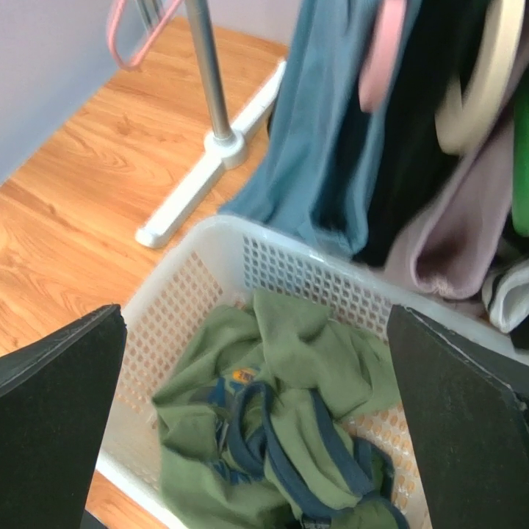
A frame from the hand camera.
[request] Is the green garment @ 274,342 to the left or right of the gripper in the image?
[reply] right
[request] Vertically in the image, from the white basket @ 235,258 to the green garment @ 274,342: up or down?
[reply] down
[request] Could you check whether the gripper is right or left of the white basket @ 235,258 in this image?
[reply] right
